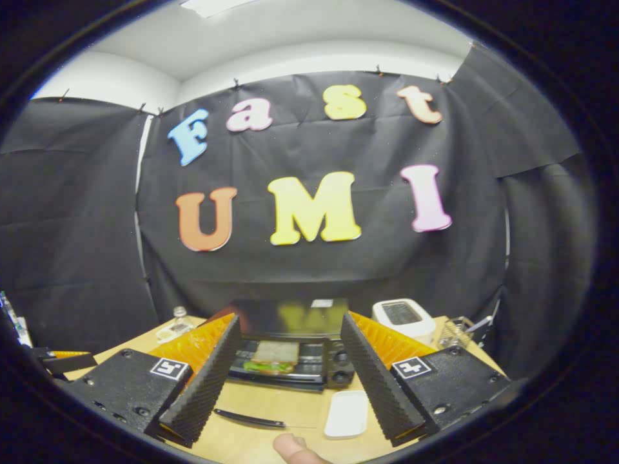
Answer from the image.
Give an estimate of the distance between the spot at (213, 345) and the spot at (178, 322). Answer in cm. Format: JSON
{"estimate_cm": 47.0}
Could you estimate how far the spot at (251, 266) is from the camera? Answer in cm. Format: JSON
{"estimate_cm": 81.0}
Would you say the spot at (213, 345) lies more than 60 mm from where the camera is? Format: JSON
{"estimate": true}
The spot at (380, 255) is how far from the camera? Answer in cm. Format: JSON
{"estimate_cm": 75.4}
